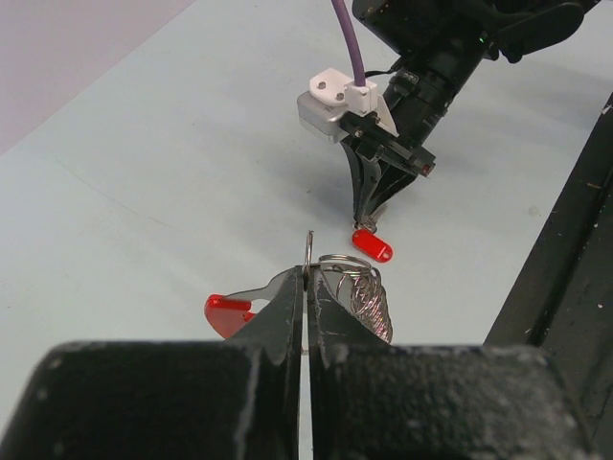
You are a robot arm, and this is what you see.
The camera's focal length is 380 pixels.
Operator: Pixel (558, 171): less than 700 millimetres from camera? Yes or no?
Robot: Yes
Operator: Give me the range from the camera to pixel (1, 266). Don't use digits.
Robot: Four hundred sixty millimetres
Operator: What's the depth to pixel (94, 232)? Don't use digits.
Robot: Four hundred seventy-one millimetres
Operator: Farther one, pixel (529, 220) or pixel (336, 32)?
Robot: Pixel (336, 32)
